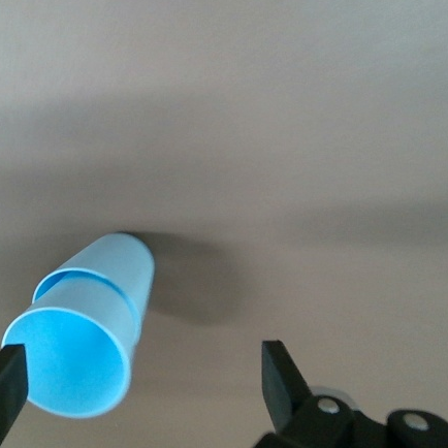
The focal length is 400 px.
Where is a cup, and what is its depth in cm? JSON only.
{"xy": [80, 328], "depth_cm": 26.9}
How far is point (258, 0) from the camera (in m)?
0.26
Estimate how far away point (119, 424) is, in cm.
40.4
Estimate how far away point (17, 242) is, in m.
0.35
